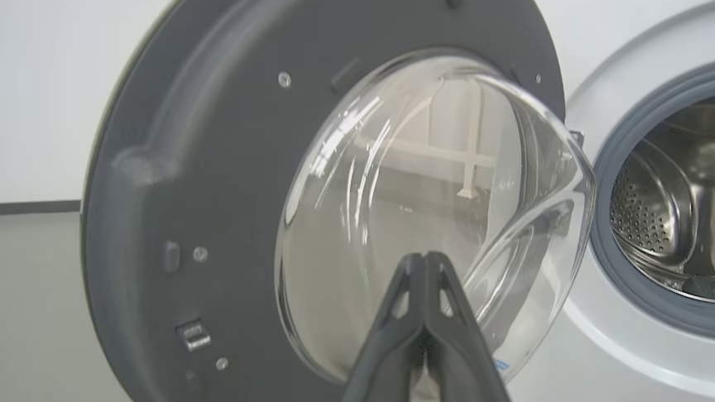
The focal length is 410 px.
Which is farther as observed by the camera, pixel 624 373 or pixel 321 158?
pixel 624 373

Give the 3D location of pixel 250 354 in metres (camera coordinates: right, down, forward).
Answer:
(-0.065, 0.095, 0.255)

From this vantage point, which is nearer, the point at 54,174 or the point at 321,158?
the point at 321,158

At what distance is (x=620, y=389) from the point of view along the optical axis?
1.738 feet

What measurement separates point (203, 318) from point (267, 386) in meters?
0.071

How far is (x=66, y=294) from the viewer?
1.192 m

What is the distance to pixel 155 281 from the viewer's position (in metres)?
0.215

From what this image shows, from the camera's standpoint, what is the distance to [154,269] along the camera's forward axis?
8.42 inches

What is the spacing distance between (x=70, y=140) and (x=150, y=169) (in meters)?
1.789

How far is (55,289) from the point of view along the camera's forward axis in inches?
47.66

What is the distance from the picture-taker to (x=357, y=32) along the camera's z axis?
0.258m

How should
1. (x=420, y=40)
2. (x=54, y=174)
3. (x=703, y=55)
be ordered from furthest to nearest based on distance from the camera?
(x=54, y=174)
(x=703, y=55)
(x=420, y=40)

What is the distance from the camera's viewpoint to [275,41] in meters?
0.230

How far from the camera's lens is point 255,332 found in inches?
10.04

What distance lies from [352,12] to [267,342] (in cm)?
21.0

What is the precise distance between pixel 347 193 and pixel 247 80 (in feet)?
0.287

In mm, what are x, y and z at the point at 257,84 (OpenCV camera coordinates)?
(-51, -61, 229)
